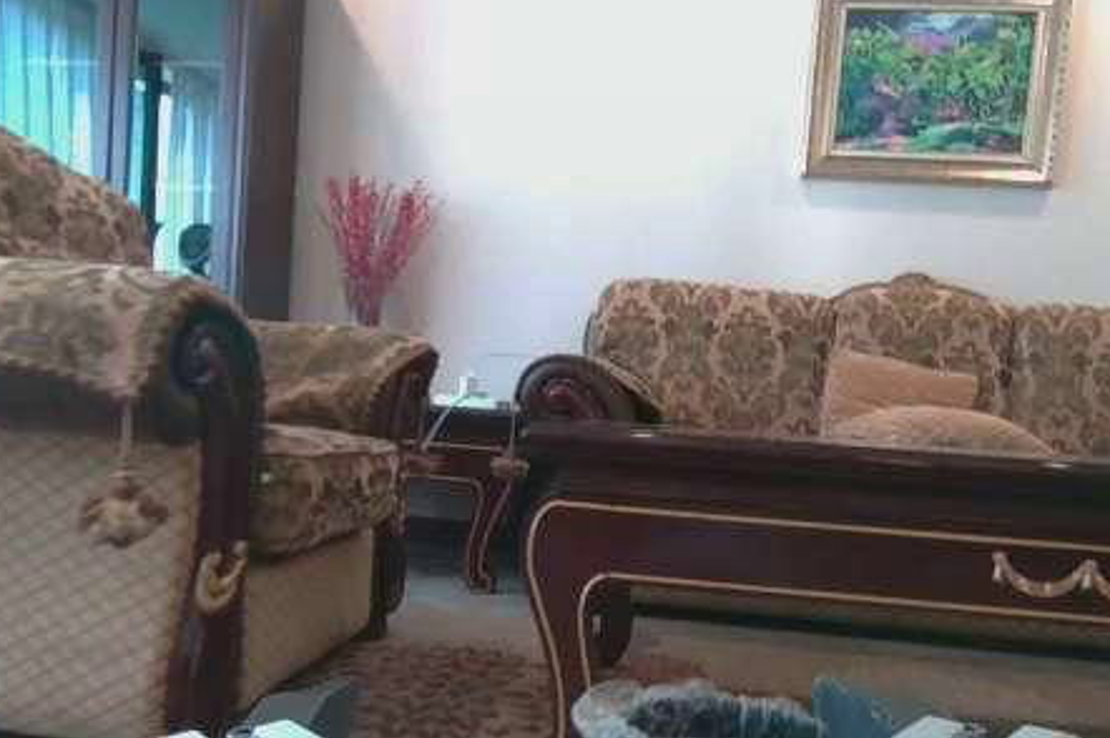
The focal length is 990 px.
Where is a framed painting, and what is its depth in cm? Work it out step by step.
Location: (940, 74)
Opposite edges: (816, 74), (1064, 85)
Size in the image = √((1064 - 816)² + (85 - 74)²) = 248 px
Actual size ≈ 78.9 cm
Distance = focal length · actual size / size in the image = 990 · 78.9 / 248 = 315.0 cm
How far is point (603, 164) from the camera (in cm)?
344.4
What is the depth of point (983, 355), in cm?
300.4
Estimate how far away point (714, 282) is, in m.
3.404
